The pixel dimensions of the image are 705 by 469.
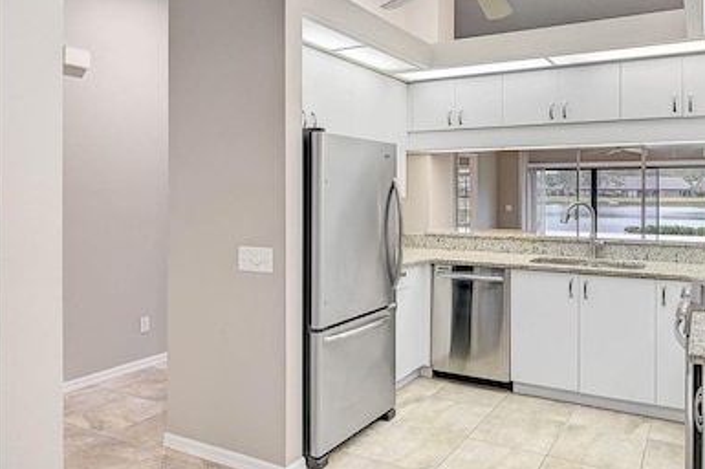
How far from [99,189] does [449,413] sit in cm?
296

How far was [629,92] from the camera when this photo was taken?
3624 mm

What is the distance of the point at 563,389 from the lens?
362 cm

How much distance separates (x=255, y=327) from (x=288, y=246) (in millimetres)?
458

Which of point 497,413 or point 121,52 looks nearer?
point 497,413

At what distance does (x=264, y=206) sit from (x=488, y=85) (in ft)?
7.21

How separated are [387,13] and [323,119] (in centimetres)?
113

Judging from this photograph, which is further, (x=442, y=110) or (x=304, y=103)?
(x=442, y=110)

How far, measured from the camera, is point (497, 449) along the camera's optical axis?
305 centimetres

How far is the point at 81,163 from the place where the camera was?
171 inches

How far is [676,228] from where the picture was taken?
3.69 meters

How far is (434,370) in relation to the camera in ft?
13.8

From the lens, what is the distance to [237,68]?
2.94 meters

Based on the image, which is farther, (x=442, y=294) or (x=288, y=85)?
(x=442, y=294)

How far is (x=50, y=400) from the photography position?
1.97 meters

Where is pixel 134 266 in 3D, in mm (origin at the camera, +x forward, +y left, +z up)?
(4700, 1638, -230)

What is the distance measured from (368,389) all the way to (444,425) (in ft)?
1.70

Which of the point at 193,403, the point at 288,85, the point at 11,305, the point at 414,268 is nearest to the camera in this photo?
the point at 11,305

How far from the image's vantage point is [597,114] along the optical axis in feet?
12.3

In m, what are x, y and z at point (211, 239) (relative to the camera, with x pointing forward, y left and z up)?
(3.11, 0.71, -0.01)

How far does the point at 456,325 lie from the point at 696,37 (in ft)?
7.91

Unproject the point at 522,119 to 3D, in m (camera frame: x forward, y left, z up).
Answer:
(4.04, -1.27, 0.85)

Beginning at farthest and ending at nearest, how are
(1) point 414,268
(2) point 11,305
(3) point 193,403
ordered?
1. (1) point 414,268
2. (3) point 193,403
3. (2) point 11,305
